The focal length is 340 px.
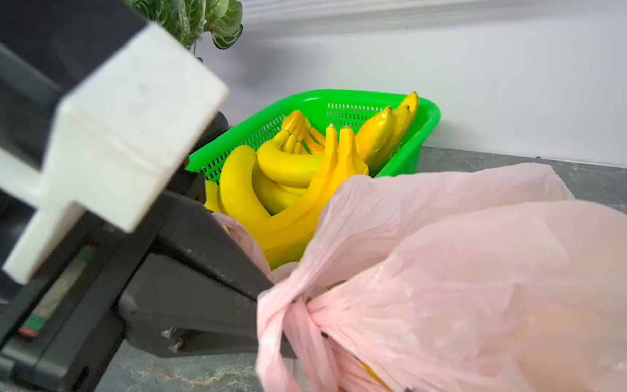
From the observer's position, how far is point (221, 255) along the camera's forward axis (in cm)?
13.2

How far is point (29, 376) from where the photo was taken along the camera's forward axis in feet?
0.300

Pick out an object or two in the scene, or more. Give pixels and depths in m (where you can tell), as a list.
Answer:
- green basket [358,99]: 0.507 m
- plastic bag [492,294]

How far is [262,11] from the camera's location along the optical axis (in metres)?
0.632

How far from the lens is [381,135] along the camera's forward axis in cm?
38.2

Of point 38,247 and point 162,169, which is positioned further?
point 38,247

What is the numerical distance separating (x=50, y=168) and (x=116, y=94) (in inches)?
0.79

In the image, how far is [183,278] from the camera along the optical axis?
12.1 cm

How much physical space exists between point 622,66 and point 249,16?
0.562 meters

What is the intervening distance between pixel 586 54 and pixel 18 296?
548mm

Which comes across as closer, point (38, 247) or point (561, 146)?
point (38, 247)

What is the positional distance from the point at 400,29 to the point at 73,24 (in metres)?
0.523

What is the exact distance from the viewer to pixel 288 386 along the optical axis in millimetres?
101

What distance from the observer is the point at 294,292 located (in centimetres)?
11.3

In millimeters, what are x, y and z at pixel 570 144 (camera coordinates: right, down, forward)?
(347, -65, 462)

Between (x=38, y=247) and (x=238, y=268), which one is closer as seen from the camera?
(x=38, y=247)

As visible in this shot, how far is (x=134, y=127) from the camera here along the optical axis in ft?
0.206

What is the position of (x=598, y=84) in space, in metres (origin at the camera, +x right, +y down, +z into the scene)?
(0.347, -0.125, 0.418)
